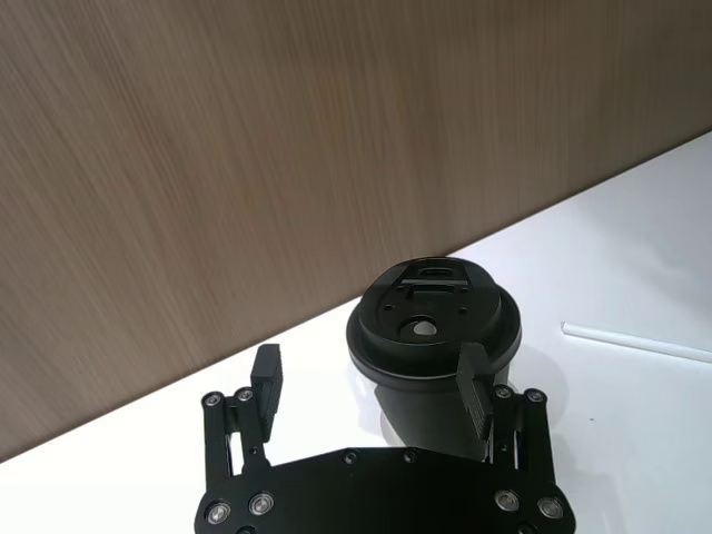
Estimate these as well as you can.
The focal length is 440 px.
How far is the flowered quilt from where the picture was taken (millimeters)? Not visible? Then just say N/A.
N/A
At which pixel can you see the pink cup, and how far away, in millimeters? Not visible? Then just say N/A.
N/A
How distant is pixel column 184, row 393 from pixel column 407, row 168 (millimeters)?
About 278 millimeters
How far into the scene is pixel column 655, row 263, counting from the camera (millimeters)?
About 380 millimeters
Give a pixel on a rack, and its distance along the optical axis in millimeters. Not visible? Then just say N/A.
N/A
